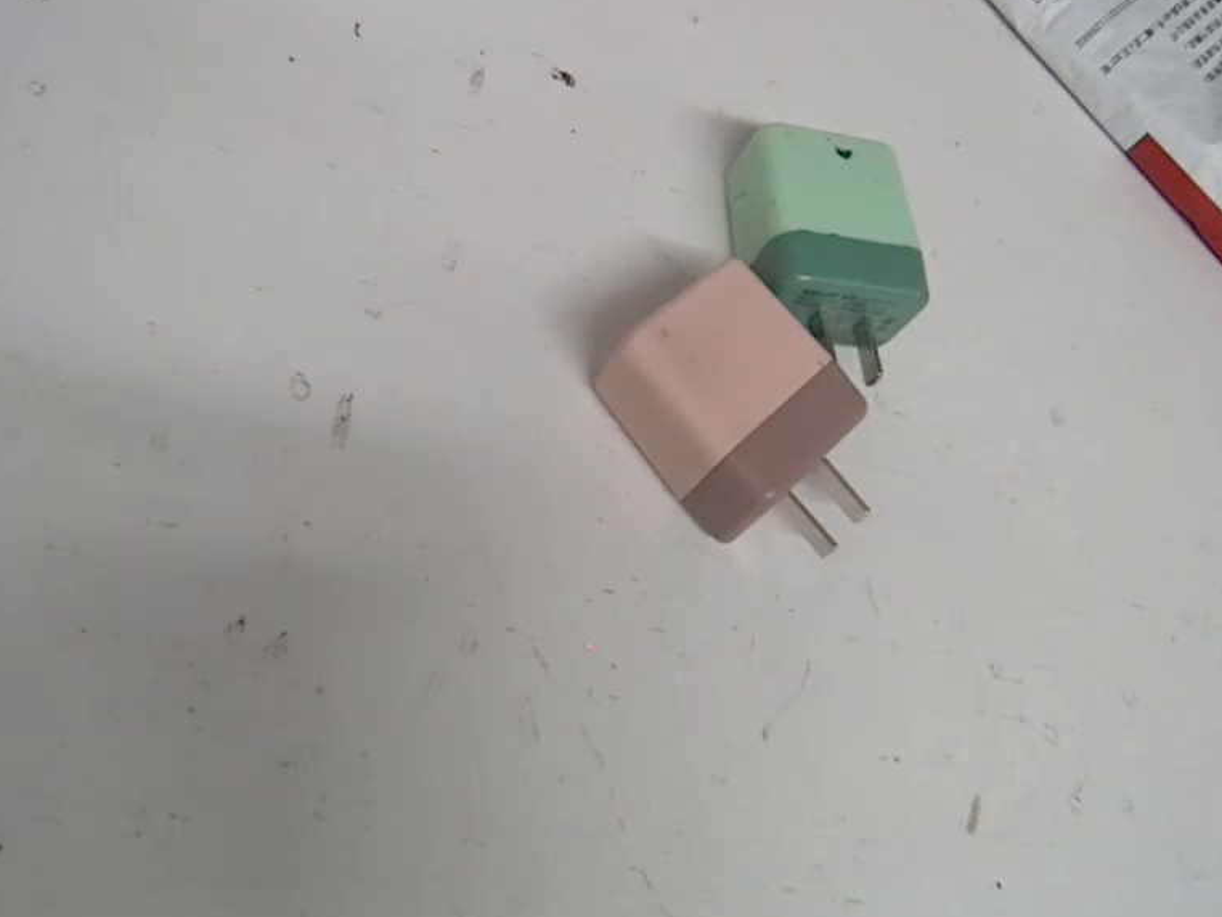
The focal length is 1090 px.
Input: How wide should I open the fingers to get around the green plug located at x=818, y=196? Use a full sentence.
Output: The span of the green plug located at x=818, y=196 from edge to edge is 2.2 in.
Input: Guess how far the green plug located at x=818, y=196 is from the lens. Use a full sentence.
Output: The estimated depth of the green plug located at x=818, y=196 from the camera is 10.2 in.
